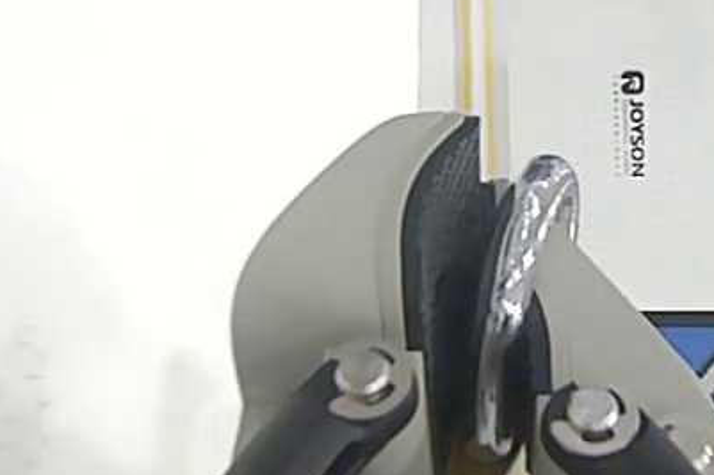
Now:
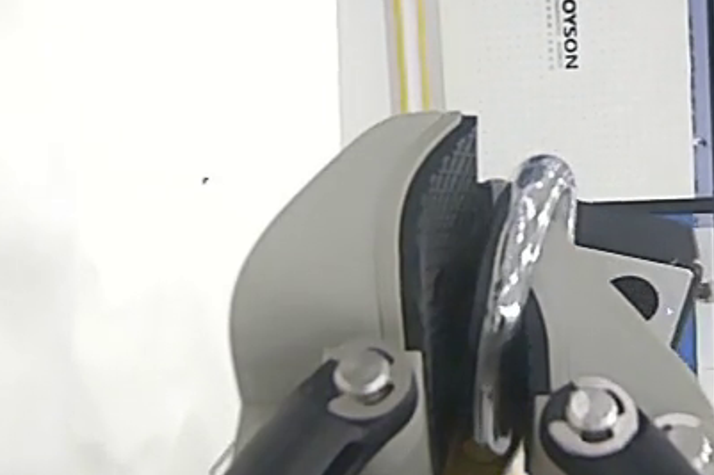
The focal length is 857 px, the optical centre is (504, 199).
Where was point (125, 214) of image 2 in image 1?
[215, 316]
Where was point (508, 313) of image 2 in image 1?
moved
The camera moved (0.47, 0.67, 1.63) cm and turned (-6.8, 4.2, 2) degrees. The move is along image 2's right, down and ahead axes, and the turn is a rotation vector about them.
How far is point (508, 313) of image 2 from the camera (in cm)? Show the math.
Same point in image 1: it moved, so can't triangulate
Depth ≈ 11.2 cm
